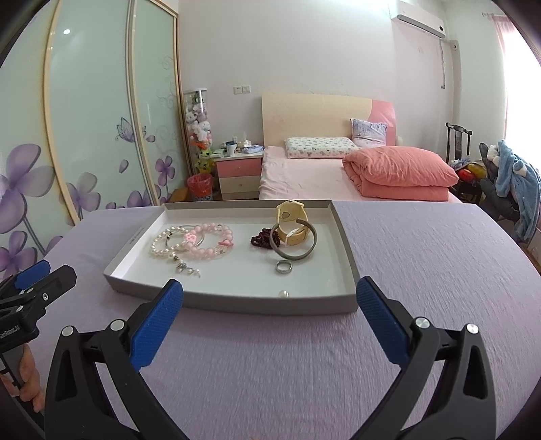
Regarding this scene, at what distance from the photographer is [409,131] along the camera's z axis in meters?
1.953

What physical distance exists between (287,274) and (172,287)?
181 millimetres

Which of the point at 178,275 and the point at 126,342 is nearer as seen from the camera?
the point at 126,342

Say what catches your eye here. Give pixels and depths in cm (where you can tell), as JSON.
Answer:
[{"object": "white pearl bracelet", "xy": [165, 246]}, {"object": "cream-yellow watch", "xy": [290, 222]}, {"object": "single pearl", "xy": [284, 294]}, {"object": "silver ring", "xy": [284, 266]}, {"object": "dark red bead bracelet", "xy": [261, 239]}, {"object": "pink bed", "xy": [322, 172], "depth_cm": 144.0}]

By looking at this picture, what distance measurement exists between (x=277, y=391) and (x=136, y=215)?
45.8cm

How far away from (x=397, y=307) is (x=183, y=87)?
2476 mm

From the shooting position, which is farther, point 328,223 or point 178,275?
point 328,223

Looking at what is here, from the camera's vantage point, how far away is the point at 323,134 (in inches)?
78.37

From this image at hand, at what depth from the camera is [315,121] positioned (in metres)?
1.931

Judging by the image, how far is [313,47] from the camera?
157.7 centimetres

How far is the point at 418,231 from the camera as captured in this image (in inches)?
12.33

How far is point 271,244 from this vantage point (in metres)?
0.285

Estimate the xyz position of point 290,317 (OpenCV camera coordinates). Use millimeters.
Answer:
(22, 104, 203)

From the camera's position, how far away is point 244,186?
6.638 feet

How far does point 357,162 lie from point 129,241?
4.134 feet

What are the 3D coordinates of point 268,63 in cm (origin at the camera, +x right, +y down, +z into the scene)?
(-1.1, -158.7, 169.4)

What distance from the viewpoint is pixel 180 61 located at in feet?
5.350

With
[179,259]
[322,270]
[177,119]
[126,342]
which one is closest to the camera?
[126,342]
